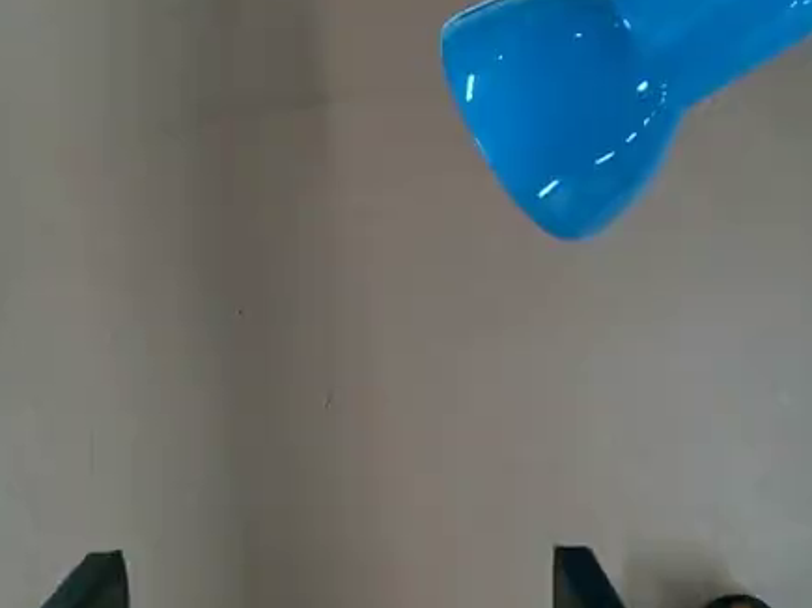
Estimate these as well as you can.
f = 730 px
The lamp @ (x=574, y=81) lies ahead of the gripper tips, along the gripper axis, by 12.4 centimeters.
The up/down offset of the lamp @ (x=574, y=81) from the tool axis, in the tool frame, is 12.1 centimeters up.
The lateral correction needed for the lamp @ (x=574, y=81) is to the right.
